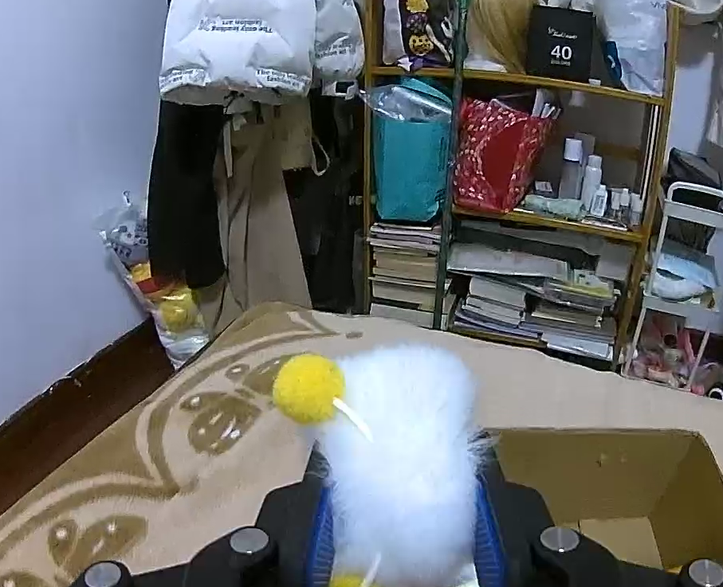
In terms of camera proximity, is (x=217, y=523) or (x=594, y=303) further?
(x=594, y=303)

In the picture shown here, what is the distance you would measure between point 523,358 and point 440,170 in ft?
1.986

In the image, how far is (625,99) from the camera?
2.936ft

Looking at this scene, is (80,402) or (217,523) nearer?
(217,523)

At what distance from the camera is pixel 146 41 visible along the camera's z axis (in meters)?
1.101

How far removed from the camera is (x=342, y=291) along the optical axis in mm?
1348

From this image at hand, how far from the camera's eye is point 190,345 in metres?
1.253

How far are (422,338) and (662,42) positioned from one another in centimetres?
84.2

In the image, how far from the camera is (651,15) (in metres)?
0.797

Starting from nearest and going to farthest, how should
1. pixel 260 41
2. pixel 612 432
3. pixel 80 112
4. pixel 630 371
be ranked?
1. pixel 612 432
2. pixel 260 41
3. pixel 80 112
4. pixel 630 371

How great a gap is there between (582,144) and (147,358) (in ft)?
4.275

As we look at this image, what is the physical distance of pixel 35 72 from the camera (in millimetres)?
859

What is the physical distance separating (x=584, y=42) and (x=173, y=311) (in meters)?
1.165

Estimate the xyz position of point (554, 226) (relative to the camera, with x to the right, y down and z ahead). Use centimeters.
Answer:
(43.9, -15.8, 106.2)

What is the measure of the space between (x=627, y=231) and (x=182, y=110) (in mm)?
1043

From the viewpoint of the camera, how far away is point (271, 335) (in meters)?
0.653

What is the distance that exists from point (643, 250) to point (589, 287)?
17.4cm

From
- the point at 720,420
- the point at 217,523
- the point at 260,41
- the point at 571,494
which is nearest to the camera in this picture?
the point at 571,494

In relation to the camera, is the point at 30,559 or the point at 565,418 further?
the point at 565,418

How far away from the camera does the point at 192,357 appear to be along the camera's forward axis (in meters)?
1.266

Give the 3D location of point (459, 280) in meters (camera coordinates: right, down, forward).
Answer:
(0.249, -0.034, 1.240)

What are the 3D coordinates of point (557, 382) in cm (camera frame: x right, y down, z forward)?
(22.8, 10.3, 53.6)

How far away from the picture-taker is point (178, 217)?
107.1 centimetres
